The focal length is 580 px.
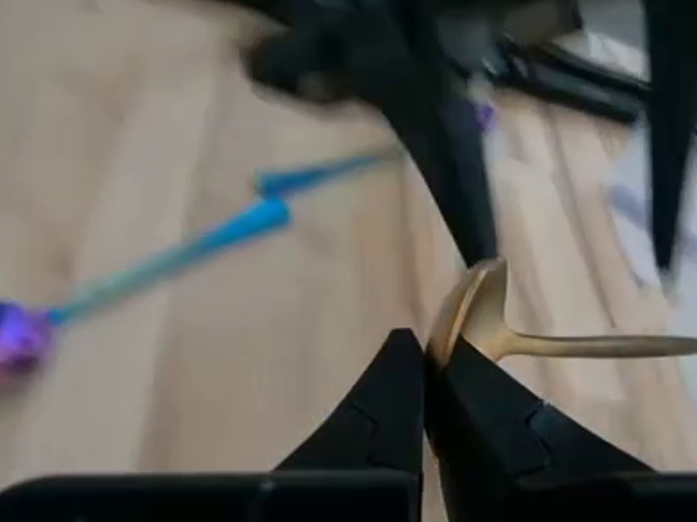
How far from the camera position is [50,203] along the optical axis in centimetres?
29.8

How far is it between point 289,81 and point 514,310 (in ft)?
0.752

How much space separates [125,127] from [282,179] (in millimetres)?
96

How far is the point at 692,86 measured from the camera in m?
0.142

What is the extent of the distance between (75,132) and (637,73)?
22.73 inches

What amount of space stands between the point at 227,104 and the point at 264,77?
0.212m

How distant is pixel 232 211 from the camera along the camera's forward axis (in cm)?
33.4

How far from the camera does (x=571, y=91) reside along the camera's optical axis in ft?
1.753

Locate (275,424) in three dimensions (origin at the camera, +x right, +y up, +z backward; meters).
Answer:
(-0.033, -0.075, -0.268)

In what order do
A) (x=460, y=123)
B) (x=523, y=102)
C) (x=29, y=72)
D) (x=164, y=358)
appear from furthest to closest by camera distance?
(x=523, y=102) → (x=29, y=72) → (x=164, y=358) → (x=460, y=123)

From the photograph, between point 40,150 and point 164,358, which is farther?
point 40,150

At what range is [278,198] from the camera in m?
0.351

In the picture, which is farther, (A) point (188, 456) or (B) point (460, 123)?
(A) point (188, 456)

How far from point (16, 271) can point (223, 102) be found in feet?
0.570

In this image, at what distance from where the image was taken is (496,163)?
0.449m

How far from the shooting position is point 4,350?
9.18 inches

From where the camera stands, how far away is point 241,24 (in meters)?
0.445

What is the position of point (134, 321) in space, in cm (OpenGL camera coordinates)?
(-9.9, -2.8, -27.6)

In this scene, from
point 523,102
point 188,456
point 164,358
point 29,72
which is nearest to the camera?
point 188,456

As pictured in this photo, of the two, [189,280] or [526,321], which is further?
[526,321]

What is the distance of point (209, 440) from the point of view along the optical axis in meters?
0.254

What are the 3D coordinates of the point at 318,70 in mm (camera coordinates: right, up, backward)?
(-9, 61, -184)

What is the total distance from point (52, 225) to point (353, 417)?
267 mm
